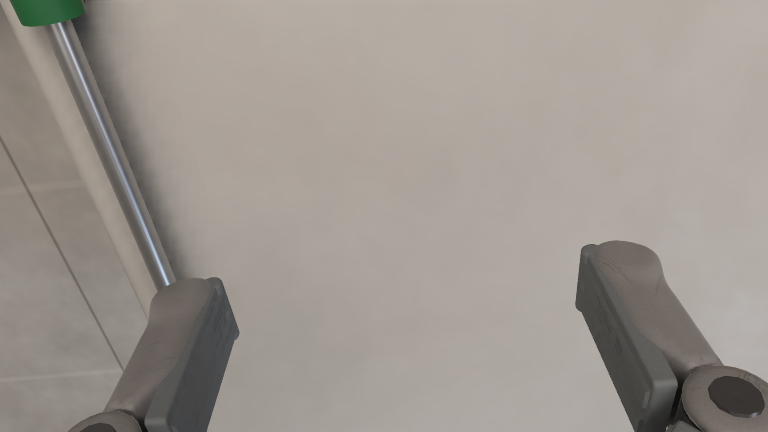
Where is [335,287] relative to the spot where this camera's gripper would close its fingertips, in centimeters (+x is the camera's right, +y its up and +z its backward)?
(-4.4, -4.6, -37.3)

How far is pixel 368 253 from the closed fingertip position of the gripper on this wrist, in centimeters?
35.3

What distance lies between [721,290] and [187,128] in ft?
1.48

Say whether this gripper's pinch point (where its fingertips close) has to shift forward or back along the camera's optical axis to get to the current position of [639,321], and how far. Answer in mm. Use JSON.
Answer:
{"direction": "back", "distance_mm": 25}

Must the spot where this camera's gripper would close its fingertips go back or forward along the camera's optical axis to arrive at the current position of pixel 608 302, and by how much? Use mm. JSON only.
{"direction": "back", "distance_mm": 18}

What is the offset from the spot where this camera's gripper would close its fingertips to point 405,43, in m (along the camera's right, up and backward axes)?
(0.010, 0.125, -0.256)

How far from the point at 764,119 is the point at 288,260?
1.194ft

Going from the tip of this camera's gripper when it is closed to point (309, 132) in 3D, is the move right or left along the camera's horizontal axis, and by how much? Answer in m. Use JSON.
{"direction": "left", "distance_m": 0.056}

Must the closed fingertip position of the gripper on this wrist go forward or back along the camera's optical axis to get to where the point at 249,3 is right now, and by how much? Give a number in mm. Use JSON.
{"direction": "forward", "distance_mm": 242}

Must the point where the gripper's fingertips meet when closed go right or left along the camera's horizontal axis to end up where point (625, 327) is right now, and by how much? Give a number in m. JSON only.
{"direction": "right", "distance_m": 0.035}

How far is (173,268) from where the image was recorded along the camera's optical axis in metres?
0.48

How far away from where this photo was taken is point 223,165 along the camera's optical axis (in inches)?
16.74

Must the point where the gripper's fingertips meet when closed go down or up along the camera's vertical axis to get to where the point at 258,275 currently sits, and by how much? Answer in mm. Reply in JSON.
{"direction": "down", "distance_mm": 35}

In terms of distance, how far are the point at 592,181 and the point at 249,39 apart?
0.26 metres

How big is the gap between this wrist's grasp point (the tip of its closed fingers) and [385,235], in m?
0.34

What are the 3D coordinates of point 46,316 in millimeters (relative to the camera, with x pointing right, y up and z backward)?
(-875, -261, -1519)

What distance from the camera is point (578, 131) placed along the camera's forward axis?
1.352ft

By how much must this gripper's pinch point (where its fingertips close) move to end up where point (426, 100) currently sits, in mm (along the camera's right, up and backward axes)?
(25, 93, -279)

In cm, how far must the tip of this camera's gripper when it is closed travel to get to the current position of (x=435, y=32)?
28.6

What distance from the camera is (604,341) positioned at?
10.4 cm
